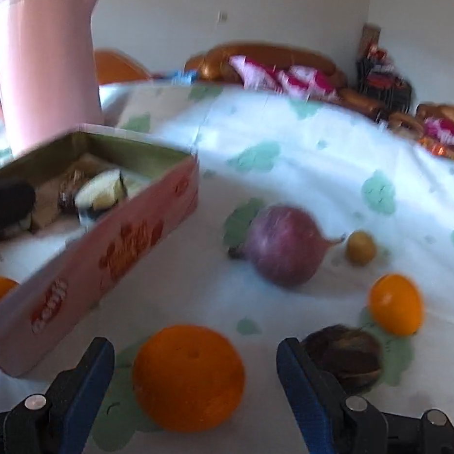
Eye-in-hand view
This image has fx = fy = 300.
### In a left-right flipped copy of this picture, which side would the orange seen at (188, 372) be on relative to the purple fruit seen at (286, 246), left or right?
right

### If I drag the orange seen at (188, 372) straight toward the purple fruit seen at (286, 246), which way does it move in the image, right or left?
right

